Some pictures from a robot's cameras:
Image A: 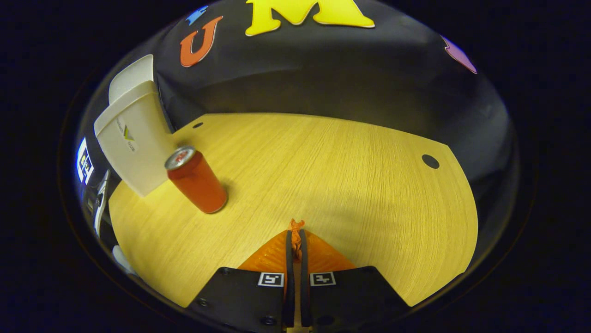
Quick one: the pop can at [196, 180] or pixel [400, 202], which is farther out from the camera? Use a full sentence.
Of the pair pixel [400, 202] and the pop can at [196, 180], the one farther out is pixel [400, 202].

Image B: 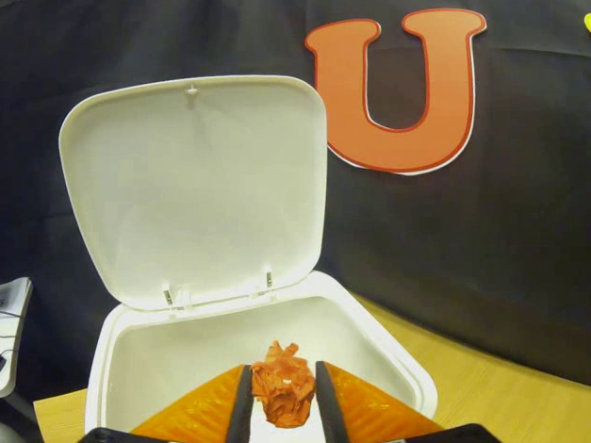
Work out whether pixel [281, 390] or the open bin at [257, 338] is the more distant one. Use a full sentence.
Between pixel [281, 390] and the open bin at [257, 338], the greater distance from the camera belongs to the open bin at [257, 338].

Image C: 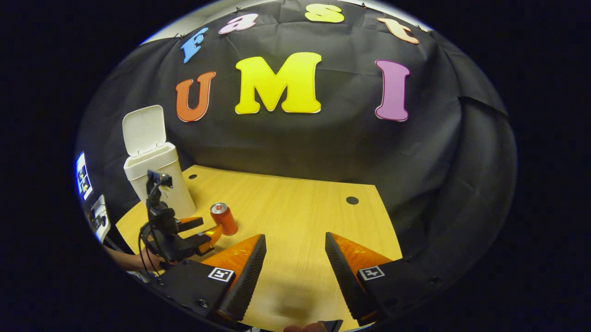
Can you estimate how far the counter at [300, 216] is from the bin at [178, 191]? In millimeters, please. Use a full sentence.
As the crow flies, the bin at [178, 191] to the counter at [300, 216] is 429 millimeters.

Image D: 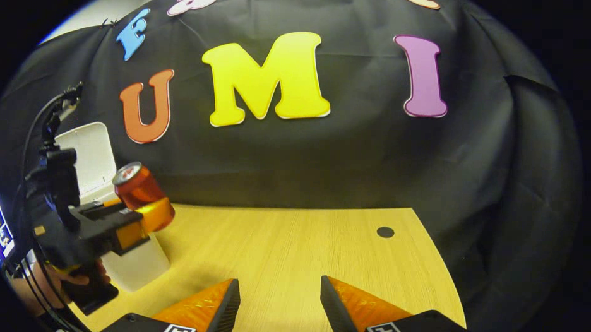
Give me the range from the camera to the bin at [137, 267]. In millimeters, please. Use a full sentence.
Looking through the camera, the bin at [137, 267] is about 310 millimeters away.

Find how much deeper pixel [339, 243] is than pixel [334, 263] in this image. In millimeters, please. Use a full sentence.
Pixel [339, 243] is farther from the camera than pixel [334, 263] by 73 millimeters.

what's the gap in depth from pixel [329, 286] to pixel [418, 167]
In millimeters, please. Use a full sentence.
Compared with pixel [329, 286], pixel [418, 167] is farther from the lens by 446 millimeters.

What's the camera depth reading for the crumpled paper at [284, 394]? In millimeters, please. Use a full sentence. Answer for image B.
From the lens, the crumpled paper at [284, 394] is about 115 millimeters away.

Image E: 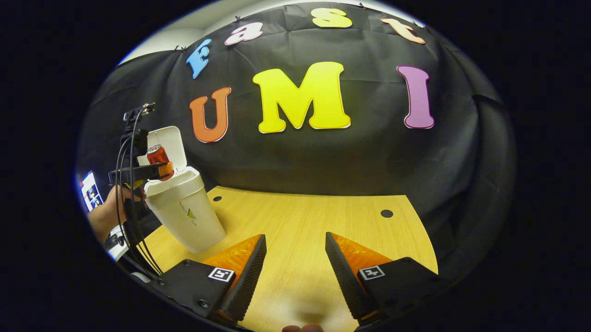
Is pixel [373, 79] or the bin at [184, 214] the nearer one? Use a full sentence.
Of pixel [373, 79] and the bin at [184, 214], the one in front from the camera's view is the bin at [184, 214].

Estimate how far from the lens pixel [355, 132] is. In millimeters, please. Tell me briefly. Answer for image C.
The distance between the lens and pixel [355, 132] is 530 millimeters.

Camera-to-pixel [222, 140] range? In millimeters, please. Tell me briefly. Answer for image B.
Along the camera's viewing axis, pixel [222, 140] is 204 millimeters out.

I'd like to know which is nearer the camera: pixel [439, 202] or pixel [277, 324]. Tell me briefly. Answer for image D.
Depth-wise, of pixel [439, 202] and pixel [277, 324], the nearer is pixel [277, 324].

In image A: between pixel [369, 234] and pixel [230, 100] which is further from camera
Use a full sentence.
Depth comparison of pixel [369, 234] and pixel [230, 100]: the farther is pixel [230, 100].

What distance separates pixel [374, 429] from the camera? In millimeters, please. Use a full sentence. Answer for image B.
Seen from the camera, pixel [374, 429] lies at a depth of 74 millimeters.

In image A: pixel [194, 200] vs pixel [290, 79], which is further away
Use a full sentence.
Of pixel [194, 200] and pixel [290, 79], the one with the larger depth is pixel [290, 79].

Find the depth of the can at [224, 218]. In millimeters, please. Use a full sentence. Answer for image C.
The distance between the lens and the can at [224, 218] is 346 millimeters.

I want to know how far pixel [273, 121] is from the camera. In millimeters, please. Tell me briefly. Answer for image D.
Measured from the camera, pixel [273, 121] is 557 millimeters away.

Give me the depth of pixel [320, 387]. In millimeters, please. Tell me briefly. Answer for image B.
The scene depth at pixel [320, 387] is 113 millimeters.

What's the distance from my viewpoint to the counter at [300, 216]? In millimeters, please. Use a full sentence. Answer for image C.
The camera's distance to the counter at [300, 216] comes out to 486 millimeters.

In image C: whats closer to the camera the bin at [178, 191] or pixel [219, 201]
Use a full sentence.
Comparing the bin at [178, 191] and pixel [219, 201], the smaller distance from the camera belongs to the bin at [178, 191].

